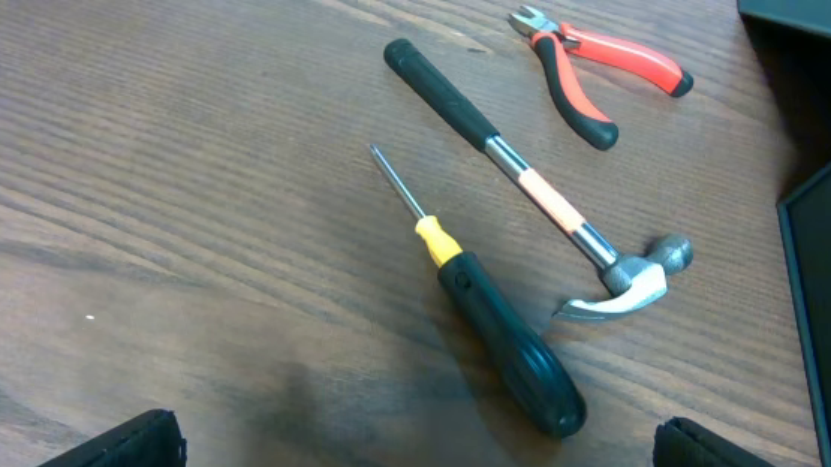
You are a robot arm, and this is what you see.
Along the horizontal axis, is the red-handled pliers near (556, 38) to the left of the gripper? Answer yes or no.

no

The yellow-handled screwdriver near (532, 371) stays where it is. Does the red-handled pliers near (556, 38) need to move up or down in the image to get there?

down

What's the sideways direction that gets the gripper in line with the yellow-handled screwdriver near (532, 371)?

right

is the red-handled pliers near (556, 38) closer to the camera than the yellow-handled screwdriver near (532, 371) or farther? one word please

farther

